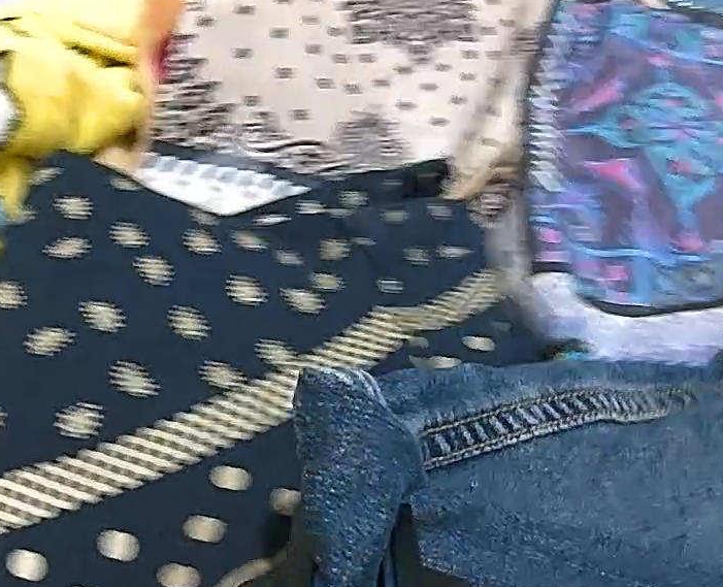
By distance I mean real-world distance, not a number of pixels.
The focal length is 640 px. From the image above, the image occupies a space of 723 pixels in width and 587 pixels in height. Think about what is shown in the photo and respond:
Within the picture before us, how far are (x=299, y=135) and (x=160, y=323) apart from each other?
6.14 inches

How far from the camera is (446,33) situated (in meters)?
0.356

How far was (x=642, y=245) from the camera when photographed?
0.996ft

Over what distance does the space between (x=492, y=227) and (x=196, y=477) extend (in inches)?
7.73

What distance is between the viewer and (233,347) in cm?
20.9

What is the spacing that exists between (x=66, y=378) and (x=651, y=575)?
171mm

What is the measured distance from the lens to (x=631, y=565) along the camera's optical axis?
130 millimetres

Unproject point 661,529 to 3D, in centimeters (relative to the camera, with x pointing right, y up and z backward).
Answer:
(7.5, -5.7, -13.7)

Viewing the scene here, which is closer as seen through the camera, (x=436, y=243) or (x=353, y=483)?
(x=353, y=483)

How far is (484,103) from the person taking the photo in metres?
0.366

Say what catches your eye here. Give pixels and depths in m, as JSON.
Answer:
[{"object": "jacket", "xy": [715, 526], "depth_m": 0.140}]

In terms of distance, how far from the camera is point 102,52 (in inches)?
11.61

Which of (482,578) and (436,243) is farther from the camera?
(436,243)

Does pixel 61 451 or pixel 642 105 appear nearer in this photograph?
pixel 61 451

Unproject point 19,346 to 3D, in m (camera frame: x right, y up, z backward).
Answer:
(-0.107, -0.014, -0.177)

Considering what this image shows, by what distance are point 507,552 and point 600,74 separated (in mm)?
351

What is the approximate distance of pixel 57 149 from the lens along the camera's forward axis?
24.6 centimetres

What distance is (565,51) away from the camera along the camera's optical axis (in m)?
0.397
